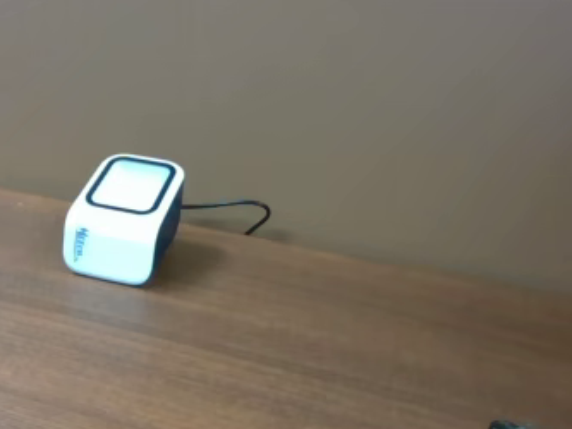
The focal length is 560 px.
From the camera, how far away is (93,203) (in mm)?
504

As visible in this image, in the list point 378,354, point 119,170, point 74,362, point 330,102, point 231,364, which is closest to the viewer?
point 74,362

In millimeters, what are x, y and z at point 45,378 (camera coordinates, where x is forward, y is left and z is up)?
(367, 168, -115)

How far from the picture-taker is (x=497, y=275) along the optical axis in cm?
65.2

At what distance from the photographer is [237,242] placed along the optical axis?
24.79 inches

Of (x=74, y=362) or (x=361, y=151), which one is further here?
(x=361, y=151)

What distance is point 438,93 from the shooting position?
0.59 meters

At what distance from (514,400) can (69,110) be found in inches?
21.63

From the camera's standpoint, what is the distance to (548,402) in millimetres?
445

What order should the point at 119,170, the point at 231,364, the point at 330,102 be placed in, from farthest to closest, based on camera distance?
the point at 330,102
the point at 119,170
the point at 231,364

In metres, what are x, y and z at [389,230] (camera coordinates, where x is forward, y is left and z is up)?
(0.650, -0.114, -0.019)

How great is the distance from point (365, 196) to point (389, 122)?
8.5 centimetres

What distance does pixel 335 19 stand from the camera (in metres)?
0.58

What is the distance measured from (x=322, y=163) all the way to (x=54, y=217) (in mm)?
313

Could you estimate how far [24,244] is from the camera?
1.788 feet

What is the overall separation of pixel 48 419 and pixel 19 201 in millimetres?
389

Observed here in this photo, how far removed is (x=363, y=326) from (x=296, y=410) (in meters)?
0.14

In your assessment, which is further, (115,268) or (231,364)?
(115,268)

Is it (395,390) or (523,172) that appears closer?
(395,390)

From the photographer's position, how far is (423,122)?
0.61 m

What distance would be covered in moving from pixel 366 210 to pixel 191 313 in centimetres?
25.6

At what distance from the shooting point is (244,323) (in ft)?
1.57

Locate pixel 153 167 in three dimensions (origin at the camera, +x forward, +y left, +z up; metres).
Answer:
(0.555, 0.134, 0.048)
